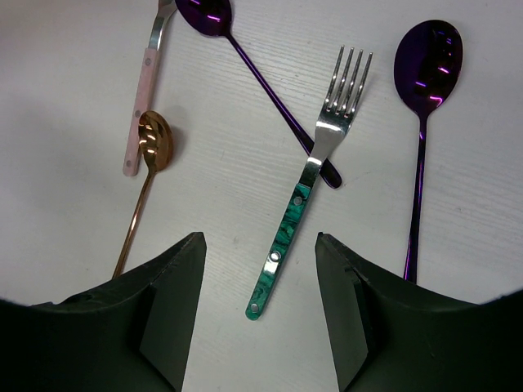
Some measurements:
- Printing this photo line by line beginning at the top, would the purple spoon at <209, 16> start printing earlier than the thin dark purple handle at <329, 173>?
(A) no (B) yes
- B
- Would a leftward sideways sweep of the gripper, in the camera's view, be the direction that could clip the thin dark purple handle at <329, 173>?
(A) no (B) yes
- A
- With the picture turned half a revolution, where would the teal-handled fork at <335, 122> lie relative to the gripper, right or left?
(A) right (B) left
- B
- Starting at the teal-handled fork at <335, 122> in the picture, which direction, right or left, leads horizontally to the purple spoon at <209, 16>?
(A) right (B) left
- B
